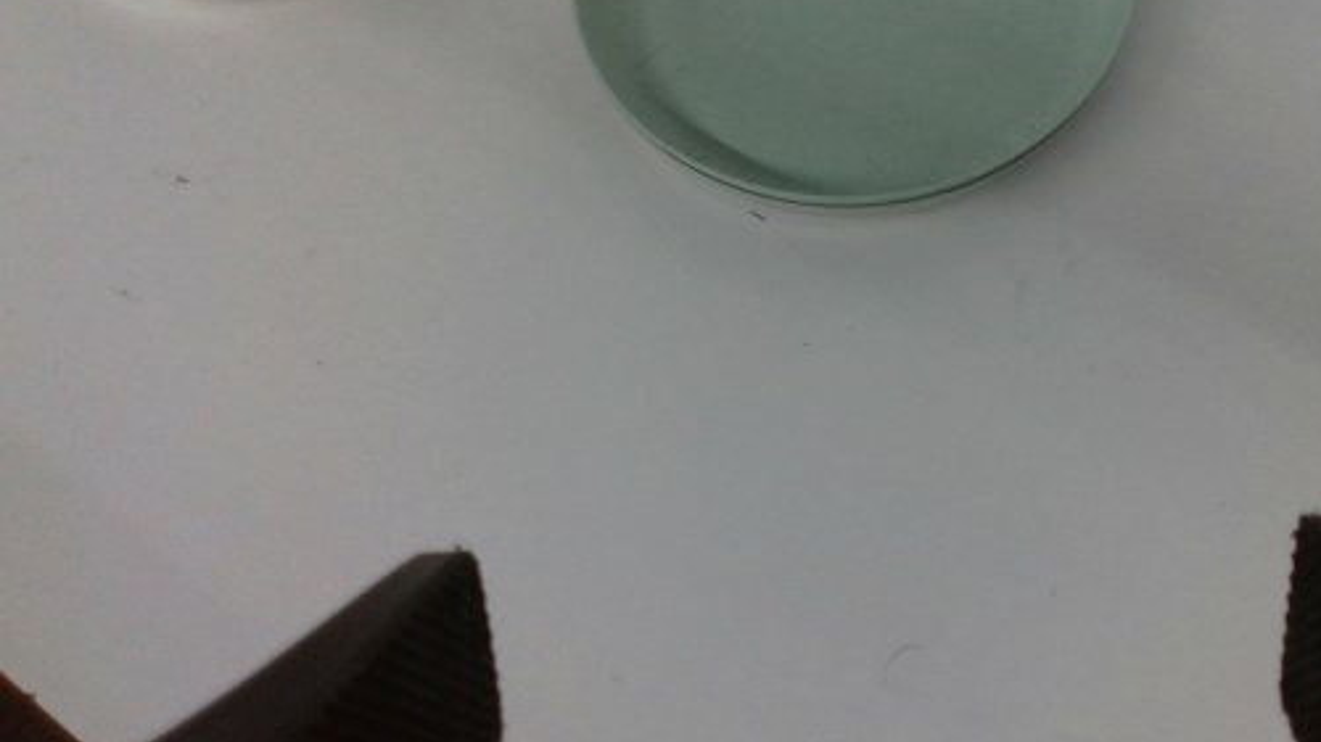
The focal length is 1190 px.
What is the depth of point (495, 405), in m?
0.36
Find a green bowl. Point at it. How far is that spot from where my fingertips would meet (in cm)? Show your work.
Where the fingertips would meet: at (901, 660), depth ≈ 11.9 cm
Green bowl: at (859, 3), depth ≈ 41.3 cm
Ahead = object depth - fingertip depth = 41.3 - 11.9 = 29.4 cm
Right of the fingertips ≈ 0.4 cm
Down from the fingertips ≈ -14.8 cm
Straight-line distance = √(ahead² + right² + down²) = √(29.4² + 0.4² + (-14.8)²) = 32.9 cm
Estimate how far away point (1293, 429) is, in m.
0.35
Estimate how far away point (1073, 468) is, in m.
0.35
